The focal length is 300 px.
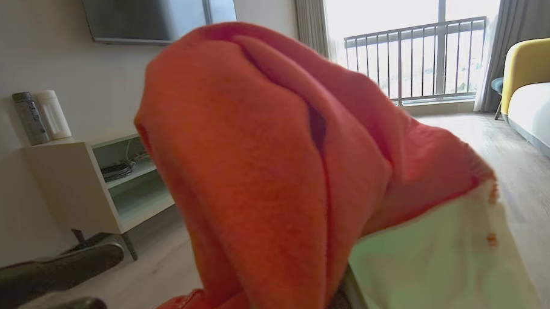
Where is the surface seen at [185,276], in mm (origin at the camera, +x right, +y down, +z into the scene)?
(-330, 453, 1116)

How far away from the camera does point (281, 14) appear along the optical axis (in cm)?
319.8

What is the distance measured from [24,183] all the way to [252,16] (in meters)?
2.12

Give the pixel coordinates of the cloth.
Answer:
[284,173]

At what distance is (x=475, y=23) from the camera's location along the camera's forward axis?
301.3 centimetres

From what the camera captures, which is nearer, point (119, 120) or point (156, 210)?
point (156, 210)

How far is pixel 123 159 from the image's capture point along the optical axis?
1.51 meters

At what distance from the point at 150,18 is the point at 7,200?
3.733ft

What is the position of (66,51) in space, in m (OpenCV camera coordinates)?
(-0.913, -0.451, 1.437)

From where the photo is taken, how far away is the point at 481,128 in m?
2.32

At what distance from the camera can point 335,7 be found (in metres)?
3.41

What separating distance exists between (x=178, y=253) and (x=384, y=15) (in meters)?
3.29

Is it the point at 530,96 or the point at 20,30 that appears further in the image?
the point at 530,96

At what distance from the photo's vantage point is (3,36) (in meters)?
1.24

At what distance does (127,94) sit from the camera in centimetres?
167.9

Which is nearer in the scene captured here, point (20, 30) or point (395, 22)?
point (20, 30)

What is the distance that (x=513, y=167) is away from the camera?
4.895 ft

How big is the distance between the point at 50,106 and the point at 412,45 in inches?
131.87
